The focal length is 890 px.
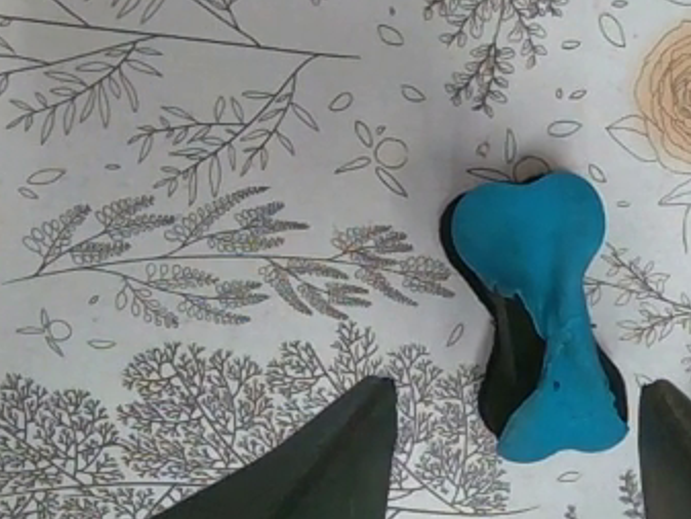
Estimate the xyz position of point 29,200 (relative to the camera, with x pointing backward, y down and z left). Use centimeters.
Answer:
(-23.8, -1.4, 7.6)

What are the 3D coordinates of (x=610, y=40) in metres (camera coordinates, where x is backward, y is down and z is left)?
(-0.218, -0.056, -0.067)

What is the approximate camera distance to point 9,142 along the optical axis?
0.23 metres

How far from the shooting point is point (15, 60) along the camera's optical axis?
0.757 feet

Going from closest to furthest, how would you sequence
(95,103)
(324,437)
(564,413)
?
(324,437) → (564,413) → (95,103)

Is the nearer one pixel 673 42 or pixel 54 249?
pixel 673 42

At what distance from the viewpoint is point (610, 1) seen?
21.6cm

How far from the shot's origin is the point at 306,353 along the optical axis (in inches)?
9.47

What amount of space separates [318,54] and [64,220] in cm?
7.6

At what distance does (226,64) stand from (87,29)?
1.29 inches

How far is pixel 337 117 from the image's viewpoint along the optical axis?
22.7 centimetres

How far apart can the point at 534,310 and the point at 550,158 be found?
43mm

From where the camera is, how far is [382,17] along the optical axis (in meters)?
0.22

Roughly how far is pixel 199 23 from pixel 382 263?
0.07 metres

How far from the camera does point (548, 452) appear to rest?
21.6cm

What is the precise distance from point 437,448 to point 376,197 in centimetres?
7.1

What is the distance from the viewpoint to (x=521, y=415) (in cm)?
21.0

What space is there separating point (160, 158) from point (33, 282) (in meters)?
0.04

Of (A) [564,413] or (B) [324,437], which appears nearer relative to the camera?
(B) [324,437]

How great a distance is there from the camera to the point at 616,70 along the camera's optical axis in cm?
21.9

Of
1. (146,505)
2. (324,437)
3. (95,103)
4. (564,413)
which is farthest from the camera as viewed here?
(146,505)

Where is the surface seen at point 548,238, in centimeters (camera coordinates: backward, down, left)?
(-20.4, -0.5, -4.8)
